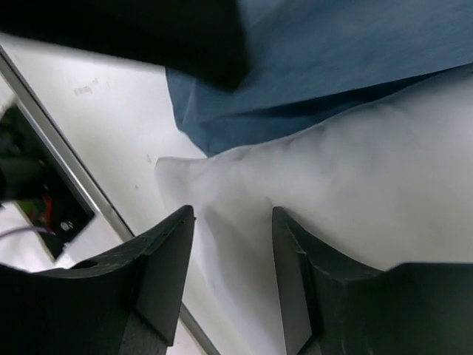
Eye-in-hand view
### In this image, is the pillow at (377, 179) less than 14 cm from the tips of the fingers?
yep

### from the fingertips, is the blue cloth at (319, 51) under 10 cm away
yep

